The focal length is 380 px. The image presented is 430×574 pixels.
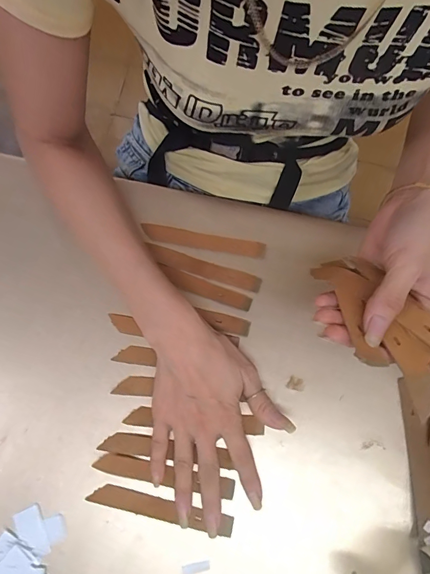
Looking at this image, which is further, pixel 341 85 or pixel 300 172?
pixel 300 172

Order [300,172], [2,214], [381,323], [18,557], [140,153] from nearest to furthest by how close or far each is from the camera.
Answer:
1. [381,323]
2. [18,557]
3. [2,214]
4. [300,172]
5. [140,153]

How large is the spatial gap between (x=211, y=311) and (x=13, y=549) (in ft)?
0.855

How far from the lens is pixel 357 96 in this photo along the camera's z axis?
0.871 feet

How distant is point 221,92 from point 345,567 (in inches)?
15.38

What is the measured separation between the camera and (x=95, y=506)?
329mm

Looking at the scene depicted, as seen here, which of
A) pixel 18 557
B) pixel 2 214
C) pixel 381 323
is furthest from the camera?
pixel 2 214

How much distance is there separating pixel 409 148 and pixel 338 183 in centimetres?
13.4

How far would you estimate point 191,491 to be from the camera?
1.061 feet

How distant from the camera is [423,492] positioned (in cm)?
32.6

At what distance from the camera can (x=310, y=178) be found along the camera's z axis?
44.5cm

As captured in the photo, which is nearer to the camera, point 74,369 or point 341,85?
point 341,85

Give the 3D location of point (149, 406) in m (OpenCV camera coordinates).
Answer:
(-0.060, 0.109, 0.345)

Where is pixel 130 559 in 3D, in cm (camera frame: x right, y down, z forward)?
(-7.2, 23.1, 32.1)

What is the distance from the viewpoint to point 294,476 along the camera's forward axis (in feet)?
1.090

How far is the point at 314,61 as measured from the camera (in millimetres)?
239

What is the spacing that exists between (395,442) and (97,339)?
29.1 cm

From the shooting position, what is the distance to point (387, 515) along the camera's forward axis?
32.7 cm

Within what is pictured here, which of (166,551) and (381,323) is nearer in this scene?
(381,323)

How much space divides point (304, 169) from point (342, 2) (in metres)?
0.233

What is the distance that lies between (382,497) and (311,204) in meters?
0.326

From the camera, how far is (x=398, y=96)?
266mm

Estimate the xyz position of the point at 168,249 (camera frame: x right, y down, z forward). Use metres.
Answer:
(-0.047, -0.038, 0.385)
